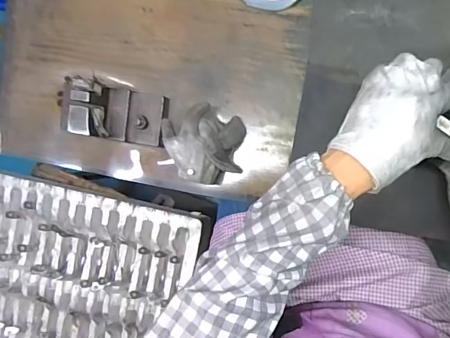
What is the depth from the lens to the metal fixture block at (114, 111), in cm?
48.1
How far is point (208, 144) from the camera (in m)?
0.459
